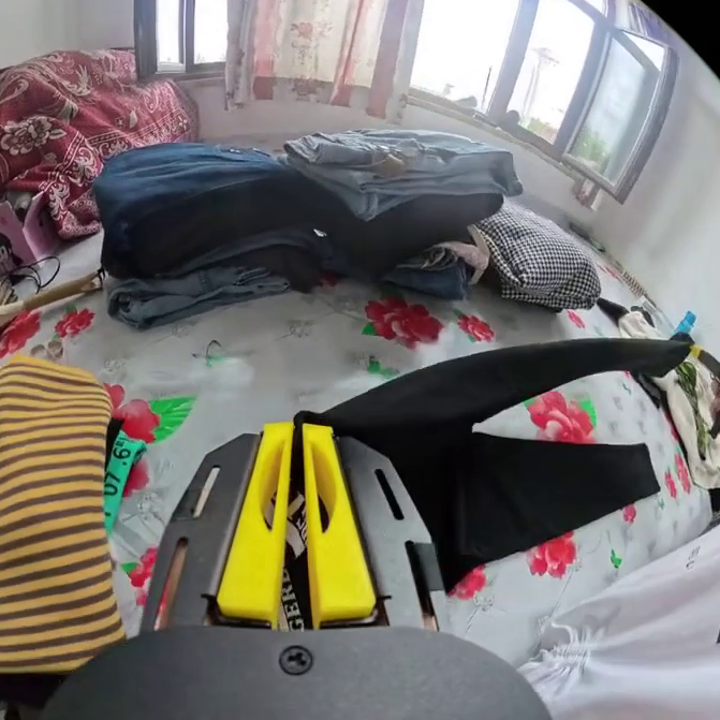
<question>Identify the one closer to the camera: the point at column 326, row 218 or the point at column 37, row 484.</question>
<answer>point at column 37, row 484</answer>
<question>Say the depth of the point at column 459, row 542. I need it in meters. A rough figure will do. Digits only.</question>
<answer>0.28</answer>
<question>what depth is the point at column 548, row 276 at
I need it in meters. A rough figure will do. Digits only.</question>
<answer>0.55</answer>
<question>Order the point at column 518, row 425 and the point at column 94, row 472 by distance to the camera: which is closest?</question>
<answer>point at column 94, row 472</answer>
